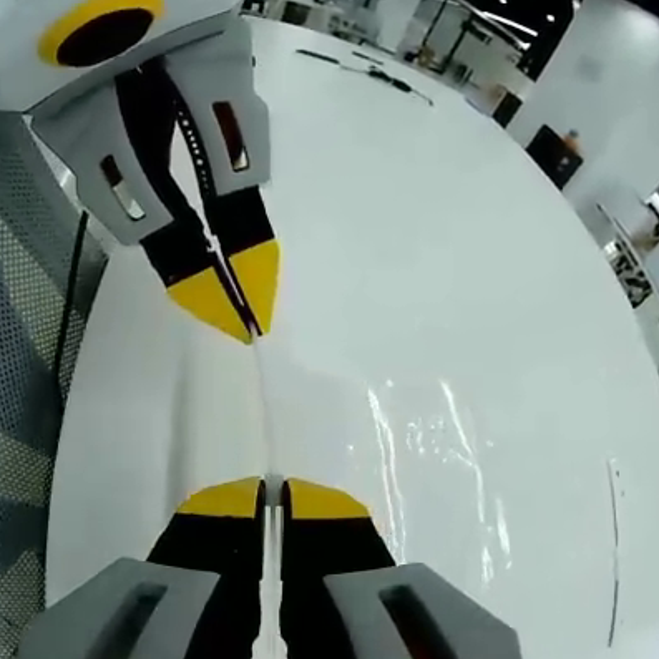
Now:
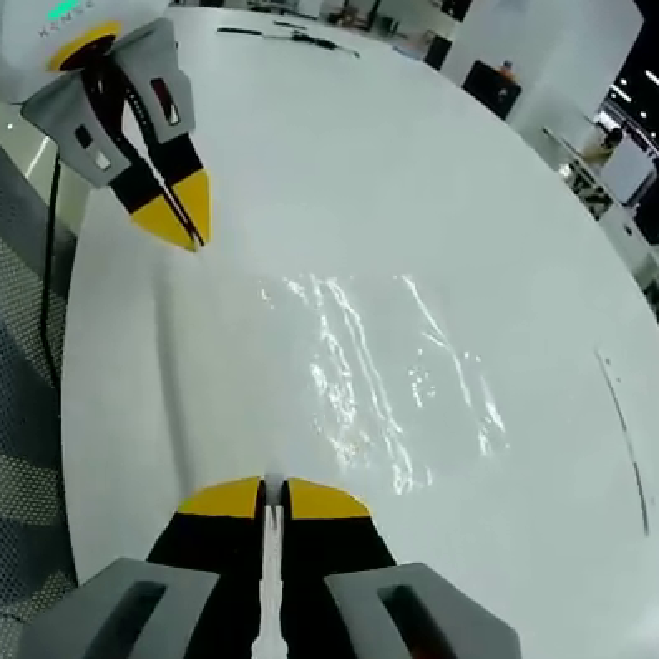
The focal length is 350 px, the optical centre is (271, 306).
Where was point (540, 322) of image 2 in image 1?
[563, 427]
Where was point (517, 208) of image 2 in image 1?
[564, 296]
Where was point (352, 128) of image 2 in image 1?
[417, 185]
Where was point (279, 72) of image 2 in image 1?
[352, 108]
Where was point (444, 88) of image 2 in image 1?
[508, 149]
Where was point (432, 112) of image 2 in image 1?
[497, 177]
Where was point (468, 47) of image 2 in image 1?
[538, 109]
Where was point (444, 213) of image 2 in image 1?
[493, 296]
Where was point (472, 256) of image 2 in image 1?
[513, 348]
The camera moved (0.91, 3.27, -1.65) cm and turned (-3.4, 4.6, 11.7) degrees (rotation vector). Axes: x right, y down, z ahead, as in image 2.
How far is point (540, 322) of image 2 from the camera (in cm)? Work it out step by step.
Same point in image 1: (563, 427)
Lens distortion: too large to triangulate
Estimated depth ≈ 31.8 cm
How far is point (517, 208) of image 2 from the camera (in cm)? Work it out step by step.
Same point in image 1: (564, 296)
Lens distortion: too large to triangulate
Estimated depth ≈ 48.1 cm
